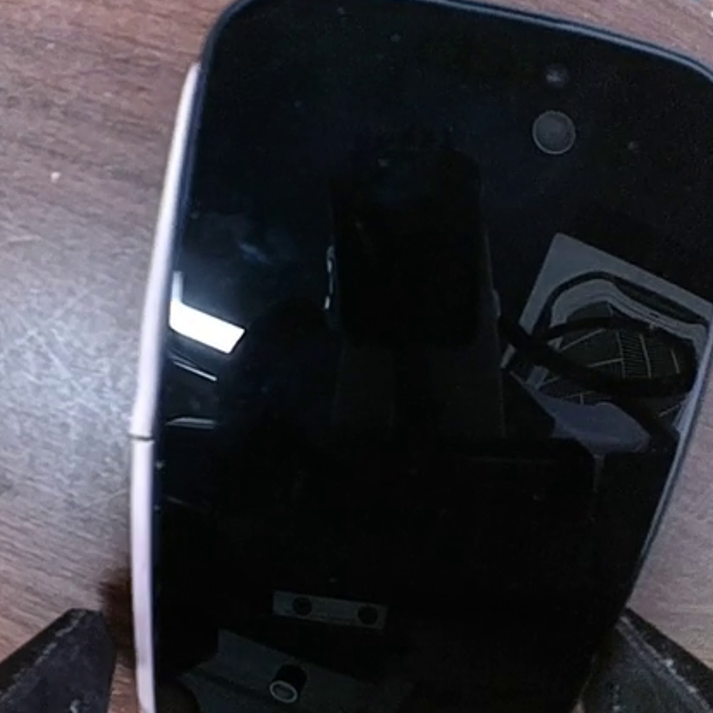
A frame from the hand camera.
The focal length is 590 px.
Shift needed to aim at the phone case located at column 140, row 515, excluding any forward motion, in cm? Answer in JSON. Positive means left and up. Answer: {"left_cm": 3.0, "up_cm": 3.1}
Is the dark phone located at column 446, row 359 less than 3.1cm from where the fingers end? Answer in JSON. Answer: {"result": false}
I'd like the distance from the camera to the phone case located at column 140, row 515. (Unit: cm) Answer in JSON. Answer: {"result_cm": 8.0}
